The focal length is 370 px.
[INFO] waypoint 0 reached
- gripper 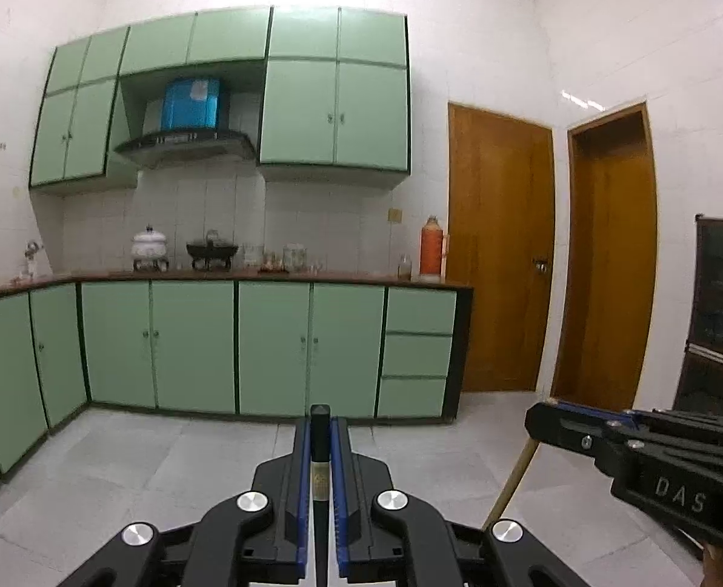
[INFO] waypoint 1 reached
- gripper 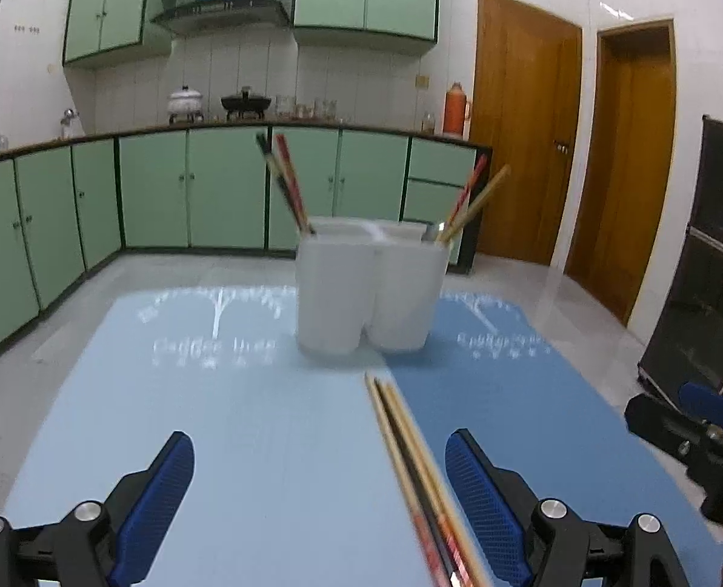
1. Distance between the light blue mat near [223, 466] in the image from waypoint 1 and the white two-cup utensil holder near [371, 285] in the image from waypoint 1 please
approx. 21 centimetres
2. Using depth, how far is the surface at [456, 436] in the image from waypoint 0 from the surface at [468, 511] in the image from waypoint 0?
approx. 66 centimetres
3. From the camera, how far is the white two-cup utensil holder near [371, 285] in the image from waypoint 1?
approx. 36 centimetres
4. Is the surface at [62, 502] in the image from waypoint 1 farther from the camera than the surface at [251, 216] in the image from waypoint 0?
nope
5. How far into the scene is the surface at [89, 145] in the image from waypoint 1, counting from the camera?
approx. 147 centimetres
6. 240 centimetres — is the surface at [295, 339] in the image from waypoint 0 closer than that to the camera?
yep
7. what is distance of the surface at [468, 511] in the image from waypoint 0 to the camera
approx. 121 centimetres
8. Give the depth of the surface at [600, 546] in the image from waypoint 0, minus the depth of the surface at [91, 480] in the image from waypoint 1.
74 centimetres
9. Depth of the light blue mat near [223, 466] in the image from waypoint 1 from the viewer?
approx. 23 centimetres
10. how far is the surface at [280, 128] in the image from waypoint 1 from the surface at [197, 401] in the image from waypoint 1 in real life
approx. 181 centimetres
